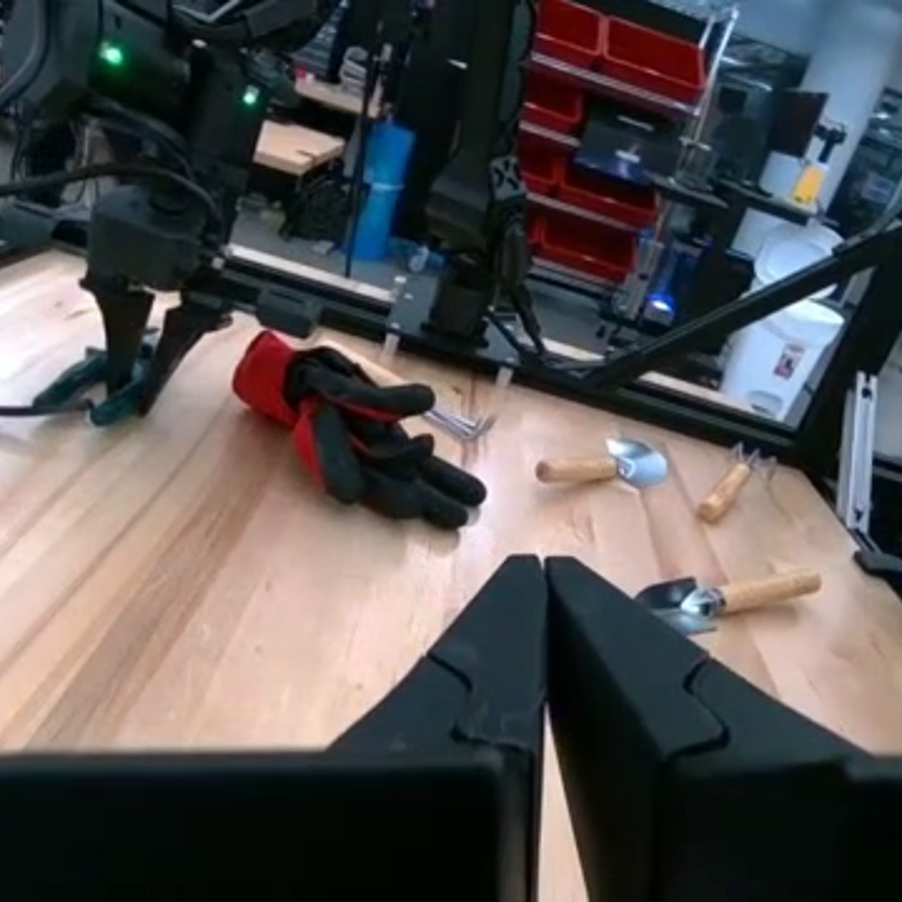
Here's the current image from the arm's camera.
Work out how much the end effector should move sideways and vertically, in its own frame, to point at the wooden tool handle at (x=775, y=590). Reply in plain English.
Shift 17.8 cm to the right and 19.5 cm down.

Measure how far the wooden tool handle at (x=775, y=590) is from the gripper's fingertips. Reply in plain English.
Around 44.1 cm, I'd say.

